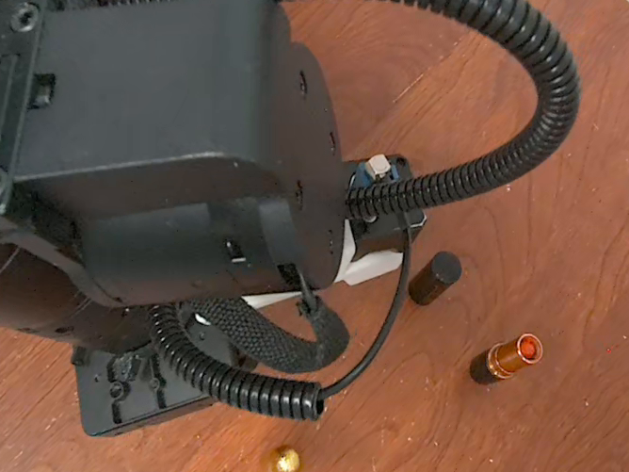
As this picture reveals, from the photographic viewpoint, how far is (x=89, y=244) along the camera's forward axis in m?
0.133

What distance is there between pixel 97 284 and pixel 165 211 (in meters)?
0.026

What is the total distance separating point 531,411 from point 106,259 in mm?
347

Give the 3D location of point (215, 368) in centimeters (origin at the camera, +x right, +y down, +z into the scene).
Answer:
(-2.8, 3.7, 18.9)

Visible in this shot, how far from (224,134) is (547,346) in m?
0.369

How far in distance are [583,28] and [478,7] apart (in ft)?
1.525

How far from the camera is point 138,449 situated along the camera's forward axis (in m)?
0.364

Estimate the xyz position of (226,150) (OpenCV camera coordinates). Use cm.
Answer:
(-1.5, -1.4, 11.5)

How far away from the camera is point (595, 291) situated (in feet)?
1.461

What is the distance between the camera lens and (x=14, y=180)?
118mm

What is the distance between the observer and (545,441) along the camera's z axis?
0.402 m

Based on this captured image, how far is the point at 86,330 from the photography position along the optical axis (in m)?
0.209

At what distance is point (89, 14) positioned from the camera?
0.124m

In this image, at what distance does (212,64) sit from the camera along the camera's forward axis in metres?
0.120

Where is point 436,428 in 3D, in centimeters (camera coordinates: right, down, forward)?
(7.9, 11.4, 39.4)

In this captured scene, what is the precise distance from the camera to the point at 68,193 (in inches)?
4.81
